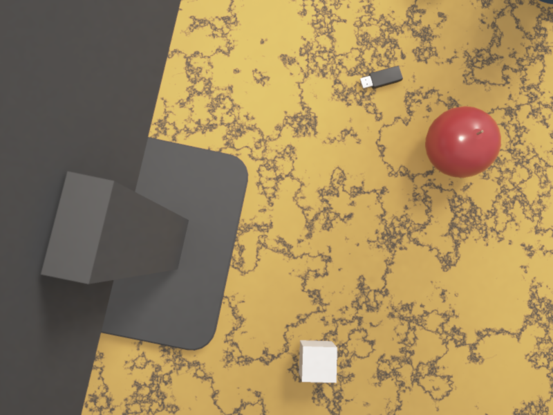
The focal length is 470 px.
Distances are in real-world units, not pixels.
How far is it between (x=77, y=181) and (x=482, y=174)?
458 mm

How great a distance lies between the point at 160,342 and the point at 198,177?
183 mm

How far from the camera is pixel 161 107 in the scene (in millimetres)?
537

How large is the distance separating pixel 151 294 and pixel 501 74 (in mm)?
481

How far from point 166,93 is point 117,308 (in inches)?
9.78

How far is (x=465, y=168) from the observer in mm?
487

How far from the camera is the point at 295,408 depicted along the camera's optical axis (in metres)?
0.508

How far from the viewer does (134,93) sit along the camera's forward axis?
33.0 cm

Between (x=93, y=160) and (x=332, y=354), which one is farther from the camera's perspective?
(x=332, y=354)

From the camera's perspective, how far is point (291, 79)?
1.792ft

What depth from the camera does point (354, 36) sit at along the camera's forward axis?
55.5 cm

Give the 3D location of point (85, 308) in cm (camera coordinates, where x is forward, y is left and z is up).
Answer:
(32.1, 13.2, -6.9)

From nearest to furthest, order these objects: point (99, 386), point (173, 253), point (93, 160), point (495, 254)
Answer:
point (93, 160) < point (173, 253) < point (99, 386) < point (495, 254)

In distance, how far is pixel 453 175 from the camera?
19.91 inches

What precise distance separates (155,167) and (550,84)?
0.477 m

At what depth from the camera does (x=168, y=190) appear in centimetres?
51.7

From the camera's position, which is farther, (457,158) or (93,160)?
(457,158)

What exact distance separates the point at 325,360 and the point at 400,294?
4.58 inches

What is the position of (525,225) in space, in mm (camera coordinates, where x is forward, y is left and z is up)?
(540, -288, -20)

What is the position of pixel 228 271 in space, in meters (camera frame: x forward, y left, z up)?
(0.512, 0.053, -0.070)

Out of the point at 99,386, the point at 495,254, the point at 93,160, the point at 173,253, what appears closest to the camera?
the point at 93,160

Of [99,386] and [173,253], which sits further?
[99,386]

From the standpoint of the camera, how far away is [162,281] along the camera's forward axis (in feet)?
1.662
